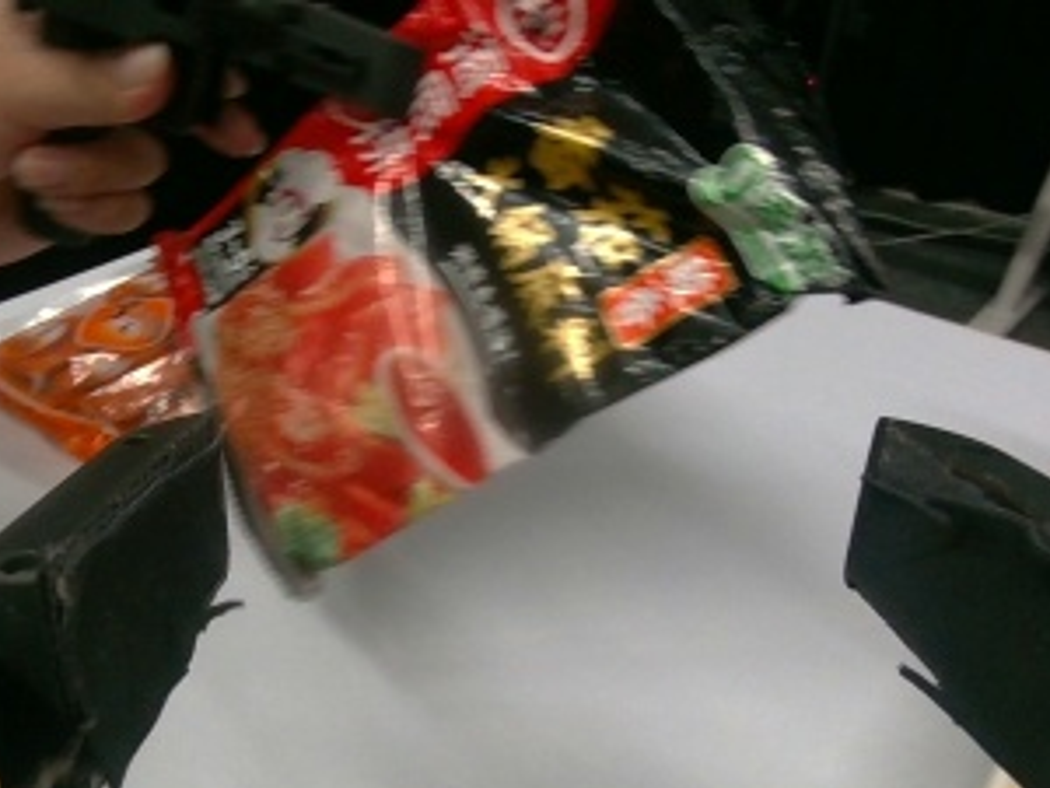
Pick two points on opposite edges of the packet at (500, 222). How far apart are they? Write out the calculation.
True span: about 18.9 cm
Edges: (208, 377), (774, 77)
Span in the image = sqrt((774 - 208)^2 + (377 - 77)^2) = 641 px
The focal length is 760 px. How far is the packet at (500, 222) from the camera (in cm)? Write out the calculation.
Depth = focal length * true span / span in the image = 760 * 18.9 / 641 = 22.4 cm
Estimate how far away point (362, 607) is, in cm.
30.9
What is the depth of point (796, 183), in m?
0.187
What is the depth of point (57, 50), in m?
0.229
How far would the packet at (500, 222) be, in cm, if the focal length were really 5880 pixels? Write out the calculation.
Depth = focal length * true span / span in the image = 5880 * 18.9 / 641 = 173.4 cm
